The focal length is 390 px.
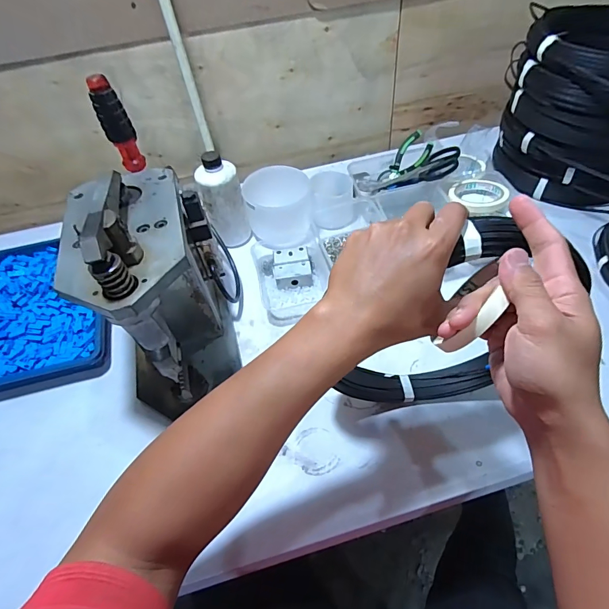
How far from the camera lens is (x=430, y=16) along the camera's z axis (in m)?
0.879

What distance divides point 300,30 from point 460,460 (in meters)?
0.860

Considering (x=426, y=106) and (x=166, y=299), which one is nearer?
(x=166, y=299)

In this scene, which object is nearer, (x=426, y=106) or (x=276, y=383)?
(x=276, y=383)

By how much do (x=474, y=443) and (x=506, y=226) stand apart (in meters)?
0.284

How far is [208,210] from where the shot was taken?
70.1cm

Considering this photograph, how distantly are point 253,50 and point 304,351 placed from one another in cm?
78.2

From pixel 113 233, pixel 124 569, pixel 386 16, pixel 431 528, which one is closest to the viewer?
pixel 124 569

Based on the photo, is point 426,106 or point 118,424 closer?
point 118,424

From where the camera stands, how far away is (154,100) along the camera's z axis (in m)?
0.868

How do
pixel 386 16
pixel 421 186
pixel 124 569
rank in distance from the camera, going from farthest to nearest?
pixel 386 16 > pixel 421 186 > pixel 124 569

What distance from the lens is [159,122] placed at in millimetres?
903

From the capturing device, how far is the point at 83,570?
232 mm

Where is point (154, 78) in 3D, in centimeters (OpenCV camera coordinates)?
(-29.7, -44.5, 84.4)

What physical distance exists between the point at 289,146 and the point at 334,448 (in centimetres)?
77.8

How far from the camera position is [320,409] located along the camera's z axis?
51.8 cm

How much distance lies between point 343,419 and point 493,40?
0.967m

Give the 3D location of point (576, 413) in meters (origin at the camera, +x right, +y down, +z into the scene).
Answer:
(0.173, 0.070, 0.230)

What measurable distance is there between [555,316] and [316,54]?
2.776 feet

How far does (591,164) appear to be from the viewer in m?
0.652

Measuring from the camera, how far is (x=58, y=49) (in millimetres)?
769

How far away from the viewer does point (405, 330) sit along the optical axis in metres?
0.299

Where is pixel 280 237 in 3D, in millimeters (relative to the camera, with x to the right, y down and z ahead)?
(-43, -119, 739)
